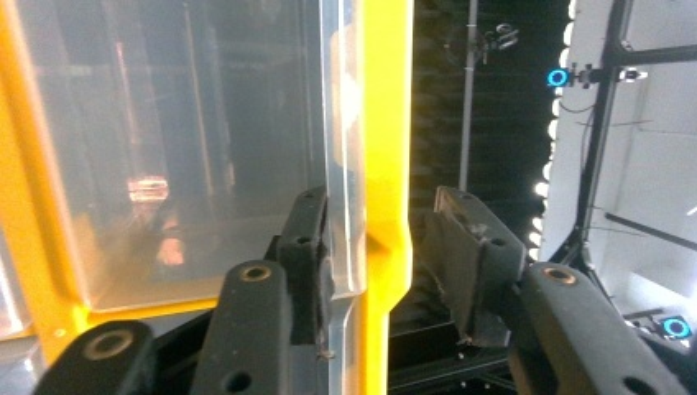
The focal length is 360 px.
camera distance: the yellow frame post at [387, 124] less than the spot at pixel [576, 127]? (Y/N)
Y
From where the camera stands, is the spot at pixel [342, 249] or the spot at pixel [622, 219] closer?
The spot at pixel [342, 249]
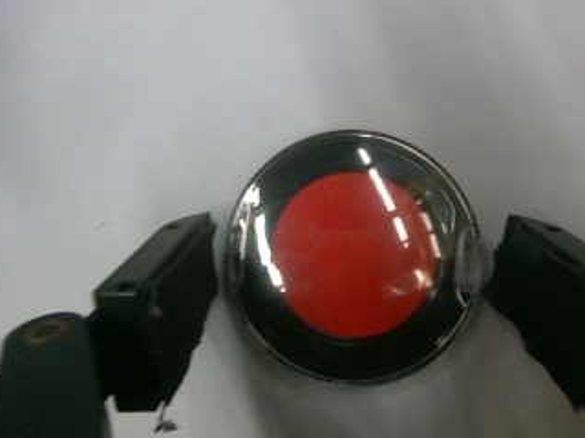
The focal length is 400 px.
From where the camera stands, is the round case at [353, 261] or the spot at pixel [121, 404] closer?
The spot at pixel [121, 404]
